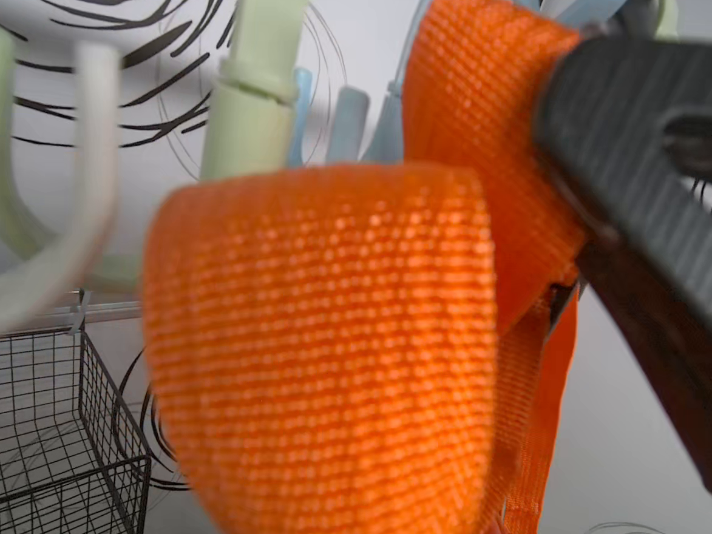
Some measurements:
### Quick check: how far is point (x=233, y=94) from point (x=247, y=81) (millimetres)? No need to be exact.
approximately 3 millimetres

### Quick check: how far is point (x=602, y=446) from point (x=591, y=459) (millimetres)? No need to be exact.
approximately 26 millimetres

### Quick check: how far is point (x=154, y=115) from point (x=184, y=465) (millimetres)? No need to be exact.
approximately 373 millimetres

### How far does point (x=184, y=465) lie from the point of view of this shot (millimetres)? No need to be exact.
approximately 56 millimetres

